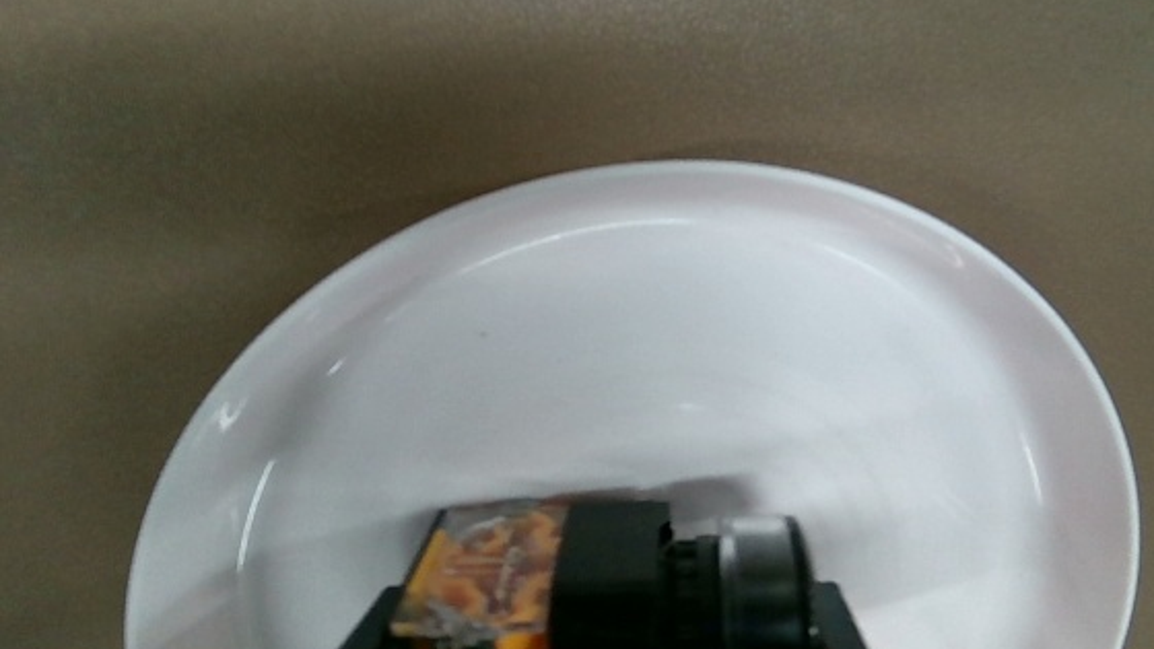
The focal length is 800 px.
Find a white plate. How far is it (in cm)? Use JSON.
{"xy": [734, 336], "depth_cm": 14.4}
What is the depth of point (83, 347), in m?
0.132
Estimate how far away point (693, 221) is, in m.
0.133
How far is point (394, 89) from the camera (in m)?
0.126
